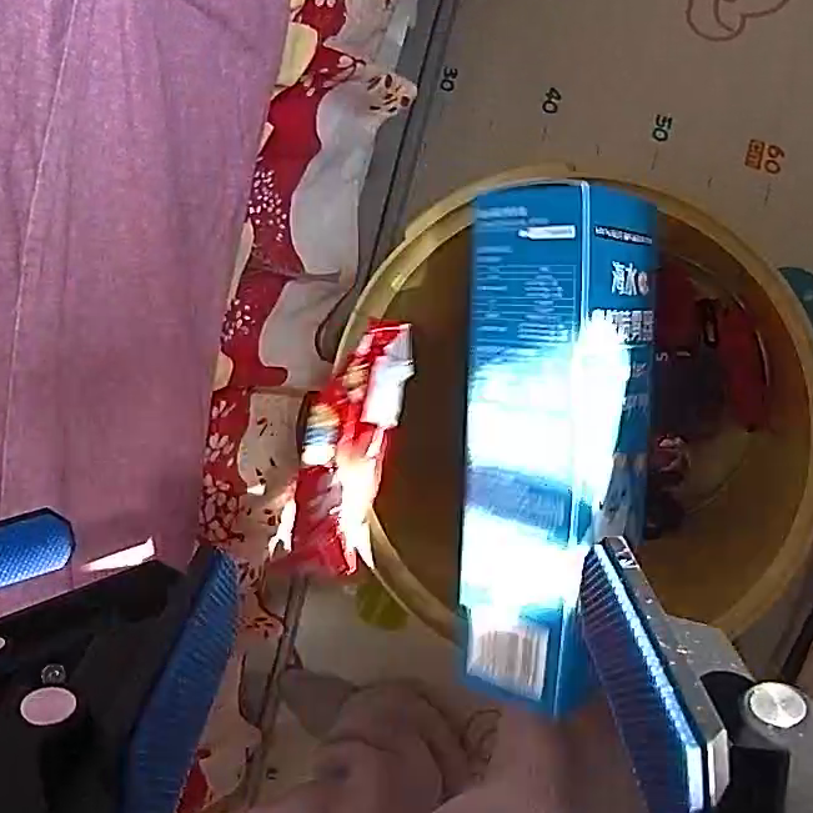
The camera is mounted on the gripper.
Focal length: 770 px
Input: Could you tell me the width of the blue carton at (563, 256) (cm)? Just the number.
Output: 6.7
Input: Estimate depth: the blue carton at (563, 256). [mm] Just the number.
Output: 245
